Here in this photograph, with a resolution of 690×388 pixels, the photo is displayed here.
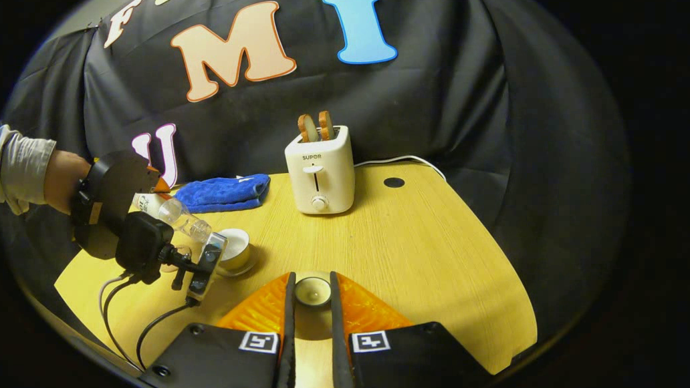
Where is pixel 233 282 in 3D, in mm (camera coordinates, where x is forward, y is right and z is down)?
(293, -179, 172)

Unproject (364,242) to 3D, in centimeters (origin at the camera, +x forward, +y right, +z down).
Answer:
(37.3, 3.7, 9.8)

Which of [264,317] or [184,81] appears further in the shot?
[184,81]

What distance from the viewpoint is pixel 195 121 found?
0.595 m

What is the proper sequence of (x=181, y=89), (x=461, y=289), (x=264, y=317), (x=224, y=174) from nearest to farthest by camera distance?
(x=264, y=317) < (x=461, y=289) < (x=181, y=89) < (x=224, y=174)

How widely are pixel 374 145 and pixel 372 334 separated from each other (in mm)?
604

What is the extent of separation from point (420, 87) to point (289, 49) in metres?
0.393

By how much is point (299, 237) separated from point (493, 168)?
0.659 metres

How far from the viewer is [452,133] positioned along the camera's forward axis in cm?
56.9

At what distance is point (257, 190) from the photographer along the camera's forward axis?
541 mm

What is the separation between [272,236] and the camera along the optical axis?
1.356 feet

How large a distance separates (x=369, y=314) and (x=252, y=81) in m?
0.693

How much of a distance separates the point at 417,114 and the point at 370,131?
153 mm

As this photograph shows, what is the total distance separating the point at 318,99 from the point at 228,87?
0.984 ft

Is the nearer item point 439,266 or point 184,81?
point 439,266

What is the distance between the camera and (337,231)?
41.3 cm

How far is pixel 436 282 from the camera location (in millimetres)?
268

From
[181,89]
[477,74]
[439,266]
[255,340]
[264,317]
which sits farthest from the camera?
[181,89]

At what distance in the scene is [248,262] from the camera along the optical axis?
318mm

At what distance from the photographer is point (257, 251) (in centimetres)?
36.9

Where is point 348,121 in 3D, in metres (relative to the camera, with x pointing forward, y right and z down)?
(0.595, 0.015, -0.238)

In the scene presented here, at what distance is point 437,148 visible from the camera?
602mm

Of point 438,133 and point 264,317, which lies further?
point 438,133
